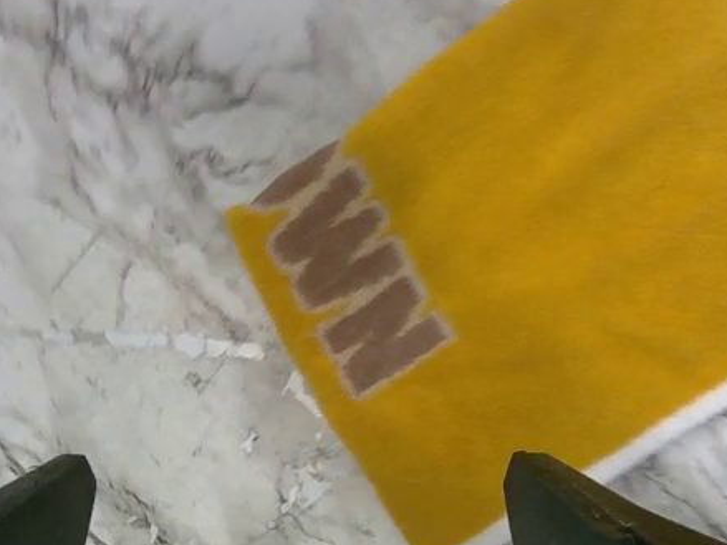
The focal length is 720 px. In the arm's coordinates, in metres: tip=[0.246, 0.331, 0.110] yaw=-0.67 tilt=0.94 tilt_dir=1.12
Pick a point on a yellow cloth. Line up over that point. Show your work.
Yellow cloth: pixel (686, 151)
Spot straight below the gripper: (382, 445)
Gap right in the picture ≈ 0.089 m
Gap up in the picture ≈ 0.084 m
Picture right, in the arm's axes = (cos(yaw), sin(yaw)) = (cos(-0.67), sin(-0.67)) = (0.784, -0.621)
Picture up, in the arm's axes = (-sin(yaw), cos(yaw)) = (0.621, 0.784)
Move = gap right × picture right + gap up × picture up = 0.089 × (0.784, -0.621) + 0.084 × (0.621, 0.784) = (0.122, 0.011) m
Goal = tip + move = (0.246, 0.331) + (0.122, 0.011) = (0.368, 0.342) m
Distance to move = √(0.122² + 0.011²) = 0.122 m
Lined up already (within 0.02 m)? 0.122 ≥ 0.02, so no
